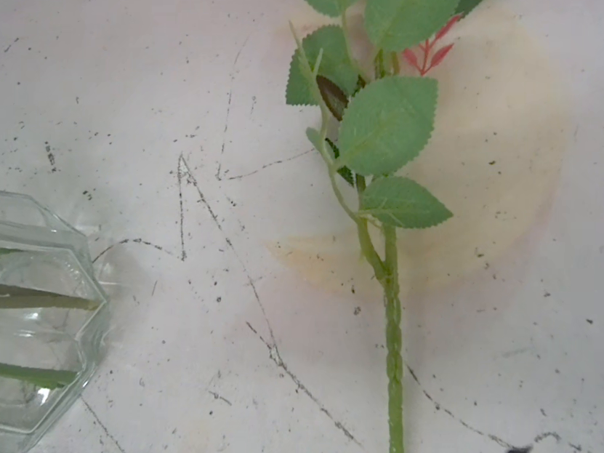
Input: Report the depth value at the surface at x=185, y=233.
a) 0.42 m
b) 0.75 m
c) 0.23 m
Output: c)
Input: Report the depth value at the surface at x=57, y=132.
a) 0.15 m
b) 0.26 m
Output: b)
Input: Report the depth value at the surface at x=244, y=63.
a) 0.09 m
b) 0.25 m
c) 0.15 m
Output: b)
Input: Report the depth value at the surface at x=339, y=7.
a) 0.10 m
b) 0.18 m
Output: b)
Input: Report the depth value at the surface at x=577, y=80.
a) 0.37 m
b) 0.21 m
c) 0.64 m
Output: b)
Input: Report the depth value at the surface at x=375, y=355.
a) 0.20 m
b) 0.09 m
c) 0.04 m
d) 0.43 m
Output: a)
